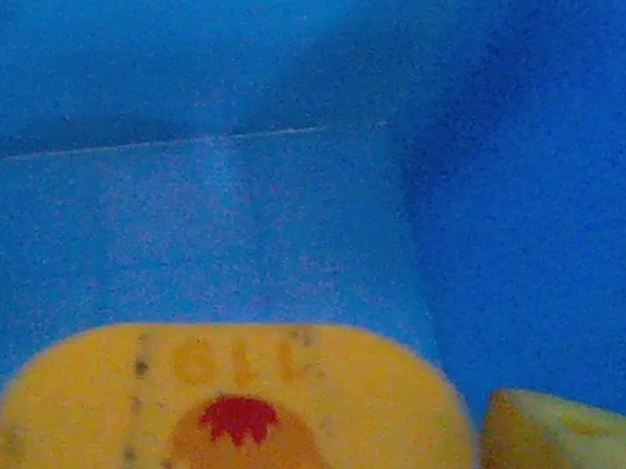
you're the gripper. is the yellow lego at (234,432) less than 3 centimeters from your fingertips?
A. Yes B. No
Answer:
A.
